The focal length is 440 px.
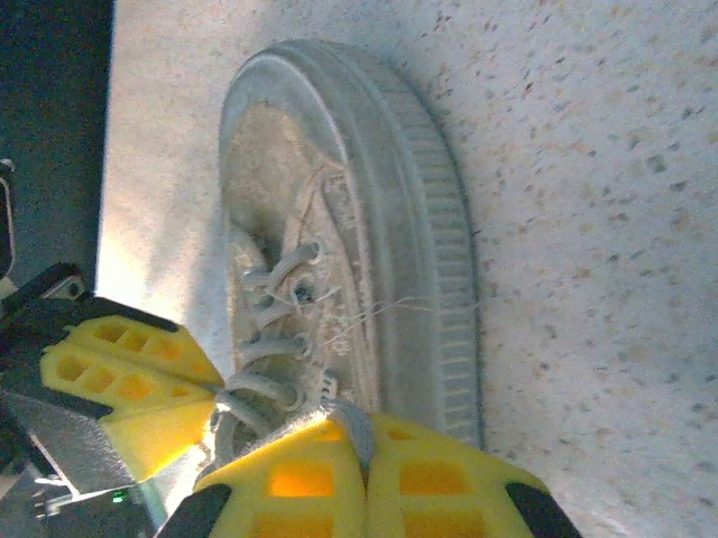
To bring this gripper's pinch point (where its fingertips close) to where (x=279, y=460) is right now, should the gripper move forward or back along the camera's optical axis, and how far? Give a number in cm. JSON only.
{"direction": "back", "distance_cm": 2.2}

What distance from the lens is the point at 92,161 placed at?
0.61 m

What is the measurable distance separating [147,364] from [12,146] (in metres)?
0.57

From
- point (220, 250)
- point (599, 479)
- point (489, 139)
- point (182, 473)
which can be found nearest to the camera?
point (599, 479)

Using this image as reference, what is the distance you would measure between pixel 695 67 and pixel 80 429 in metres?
0.20

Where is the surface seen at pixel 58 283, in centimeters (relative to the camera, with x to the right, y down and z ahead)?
(-13.7, 0.4, 19.8)

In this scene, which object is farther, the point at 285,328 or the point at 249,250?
the point at 249,250

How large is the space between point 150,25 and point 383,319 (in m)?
0.44

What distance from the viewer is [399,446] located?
0.243ft

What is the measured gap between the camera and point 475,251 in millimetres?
149

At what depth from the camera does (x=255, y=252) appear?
0.17m

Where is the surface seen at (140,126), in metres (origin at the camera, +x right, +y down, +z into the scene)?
(-0.225, -0.151, 0.446)

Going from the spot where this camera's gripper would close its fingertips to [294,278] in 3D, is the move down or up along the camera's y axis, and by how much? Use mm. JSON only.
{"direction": "up", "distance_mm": 33}

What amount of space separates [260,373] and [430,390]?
5.5 cm

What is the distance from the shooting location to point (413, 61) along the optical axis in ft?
0.55

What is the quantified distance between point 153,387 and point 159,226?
282 millimetres

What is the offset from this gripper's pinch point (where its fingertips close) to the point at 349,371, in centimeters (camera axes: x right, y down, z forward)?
(-0.5, -0.7, 3.3)

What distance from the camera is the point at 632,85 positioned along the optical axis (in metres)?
0.11

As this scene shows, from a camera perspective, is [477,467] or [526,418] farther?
[526,418]

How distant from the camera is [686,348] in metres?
0.10

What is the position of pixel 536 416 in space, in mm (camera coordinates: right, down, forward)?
(53, 43, 132)

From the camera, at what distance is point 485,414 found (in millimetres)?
146

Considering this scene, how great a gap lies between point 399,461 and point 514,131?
0.11 metres

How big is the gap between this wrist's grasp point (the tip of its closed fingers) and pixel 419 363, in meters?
0.04

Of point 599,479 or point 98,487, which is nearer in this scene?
point 599,479

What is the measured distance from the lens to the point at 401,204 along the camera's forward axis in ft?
0.44

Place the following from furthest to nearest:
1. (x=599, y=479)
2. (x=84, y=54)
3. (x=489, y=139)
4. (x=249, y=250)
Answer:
(x=84, y=54)
(x=249, y=250)
(x=489, y=139)
(x=599, y=479)
